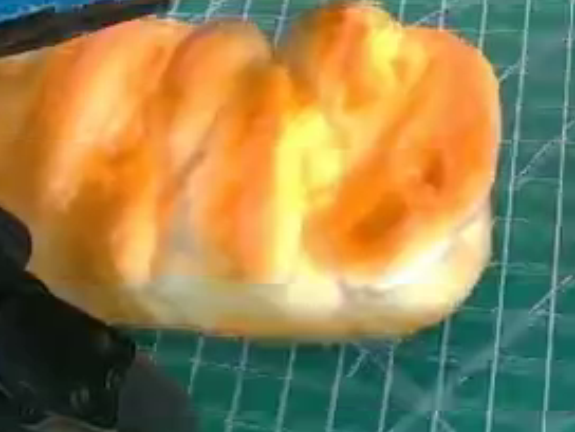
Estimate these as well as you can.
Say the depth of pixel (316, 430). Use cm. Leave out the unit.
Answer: 16.2
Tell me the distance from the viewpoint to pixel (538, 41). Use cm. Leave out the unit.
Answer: 19.6
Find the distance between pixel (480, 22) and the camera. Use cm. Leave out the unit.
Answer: 20.0
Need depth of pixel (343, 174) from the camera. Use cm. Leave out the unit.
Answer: 14.1
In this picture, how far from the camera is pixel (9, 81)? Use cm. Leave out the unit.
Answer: 15.3
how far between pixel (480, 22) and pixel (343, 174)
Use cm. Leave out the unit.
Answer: 7.9
